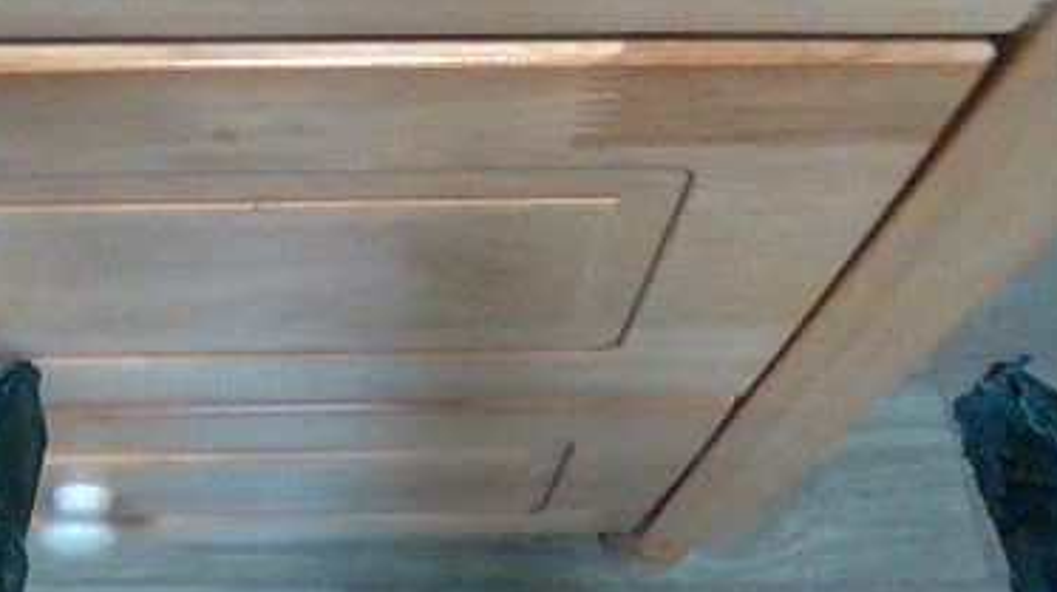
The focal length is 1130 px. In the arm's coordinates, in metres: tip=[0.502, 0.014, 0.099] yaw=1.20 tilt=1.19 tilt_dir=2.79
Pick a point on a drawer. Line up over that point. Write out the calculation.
Drawer: pixel (585, 216)
Where the gripper would land: below the image
Gap right in the image ≈ 0.024 m
Gap up in the image ≈ 0.069 m
Image right, in the arm's axes = (cos(yaw), sin(yaw)) = (cos(1.20), sin(1.20)) = (0.362, 0.932)
Image up, in the arm's axes = (-sin(yaw), cos(yaw)) = (-0.932, 0.362)
Move = gap right * image right + gap up * image up = 0.024 * (0.362, 0.932) + 0.069 * (-0.932, 0.362) = (-0.056, 0.047) m
Goal = tip + move = (0.502, 0.014) + (-0.056, 0.047) = (0.446, 0.061) m
Distance to move = sqrt((-0.056)^2 + 0.047^2) = 0.073 m
Lined up before moving (within 0.02 m)? 0.073 >= 0.02, so no
